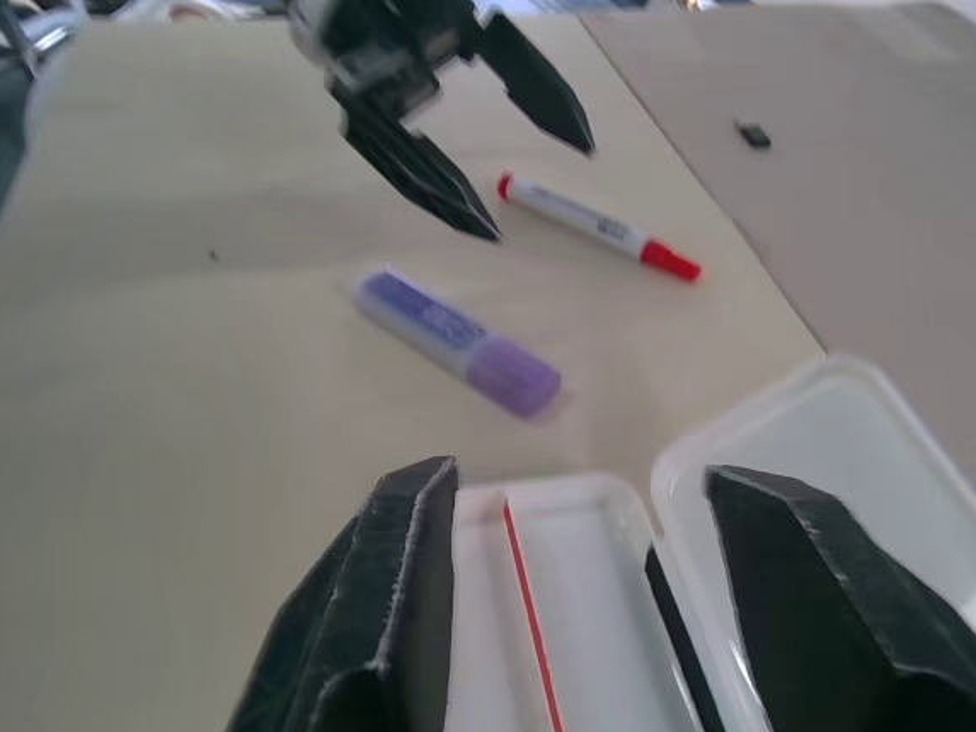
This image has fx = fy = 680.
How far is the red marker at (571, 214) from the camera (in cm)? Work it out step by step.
Physical size ≈ 12.6 cm
Edges: (499, 181), (699, 273)
Size in the image = √((699 − 499)² + (273 − 181)²) = 220 px
Distance = focal length × physical size ÷ size in the image = 680 × 12.6 ÷ 220 = 38.9 cm
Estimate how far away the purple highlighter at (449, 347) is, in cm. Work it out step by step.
Physical size ≈ 2.4 cm
Edges: (439, 363), (468, 319)
Size in the image = √((468 − 439)² + (363 − 319)²) = 53 px
Distance = focal length × physical size ÷ size in the image = 680 × 2.4 ÷ 53 = 30.8 cm
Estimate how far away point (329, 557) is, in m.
0.071
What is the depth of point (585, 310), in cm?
33.4
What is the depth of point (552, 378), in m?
0.285
